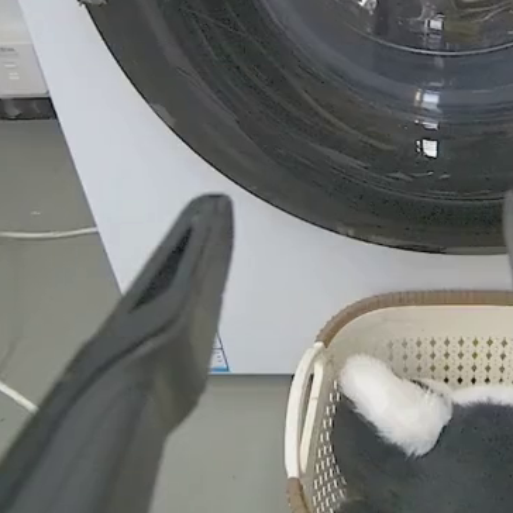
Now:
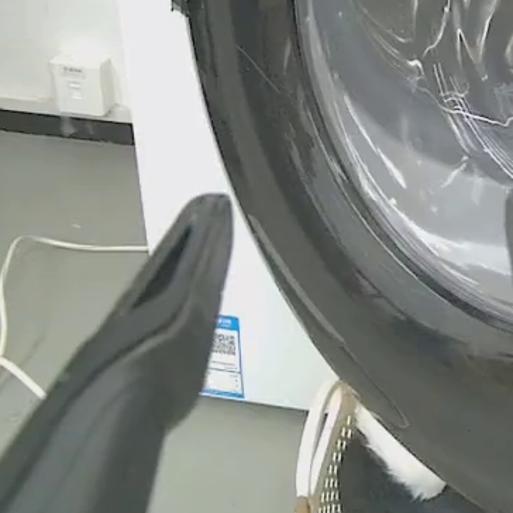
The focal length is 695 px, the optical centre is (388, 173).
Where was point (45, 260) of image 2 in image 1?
[8, 255]
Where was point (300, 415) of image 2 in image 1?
[284, 380]
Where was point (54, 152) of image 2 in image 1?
[1, 138]
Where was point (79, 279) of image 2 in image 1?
[44, 271]
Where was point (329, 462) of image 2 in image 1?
[319, 433]
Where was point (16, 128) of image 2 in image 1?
out of view
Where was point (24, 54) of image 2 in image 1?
out of view
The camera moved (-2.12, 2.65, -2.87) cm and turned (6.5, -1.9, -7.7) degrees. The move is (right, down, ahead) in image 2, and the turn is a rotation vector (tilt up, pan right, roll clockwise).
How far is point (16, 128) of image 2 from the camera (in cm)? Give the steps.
Match in image 1: out of view, so can't triangulate
Estimated depth ≈ 126.0 cm
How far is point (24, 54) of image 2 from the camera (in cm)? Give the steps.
Match in image 1: out of view, so can't triangulate
Estimated depth ≈ 119.1 cm
